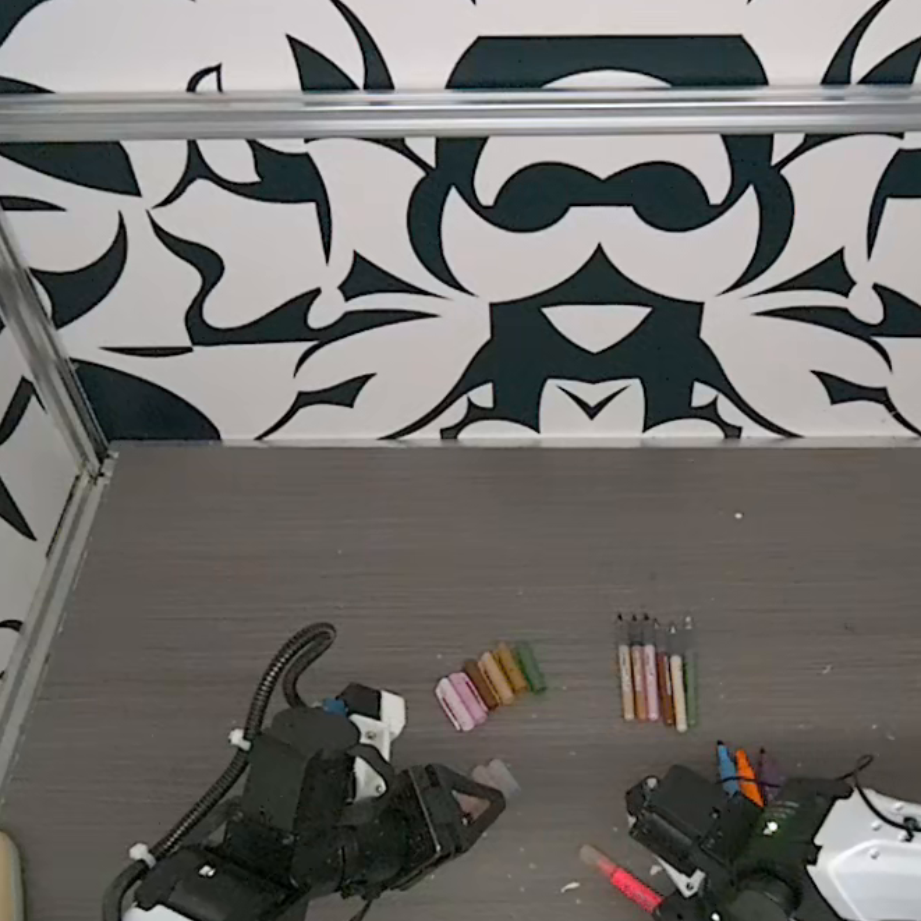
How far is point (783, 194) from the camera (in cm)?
103.6
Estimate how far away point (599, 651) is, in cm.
104.4
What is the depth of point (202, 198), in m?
1.03
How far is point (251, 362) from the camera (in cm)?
118.5
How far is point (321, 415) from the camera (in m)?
1.24
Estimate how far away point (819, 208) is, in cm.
104.8
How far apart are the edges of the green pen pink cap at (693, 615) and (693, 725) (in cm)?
11.6
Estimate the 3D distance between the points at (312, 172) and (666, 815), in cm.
69.1
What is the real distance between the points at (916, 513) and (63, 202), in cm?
95.7
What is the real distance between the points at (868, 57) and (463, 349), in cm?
49.5
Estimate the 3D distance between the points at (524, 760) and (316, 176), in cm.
59.0
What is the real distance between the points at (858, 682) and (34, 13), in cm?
95.7
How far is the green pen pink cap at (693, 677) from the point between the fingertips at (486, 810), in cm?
28.7
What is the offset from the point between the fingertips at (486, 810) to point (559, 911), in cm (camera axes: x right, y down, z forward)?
5.7, 10.2, 6.8
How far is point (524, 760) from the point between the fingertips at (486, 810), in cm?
15.2
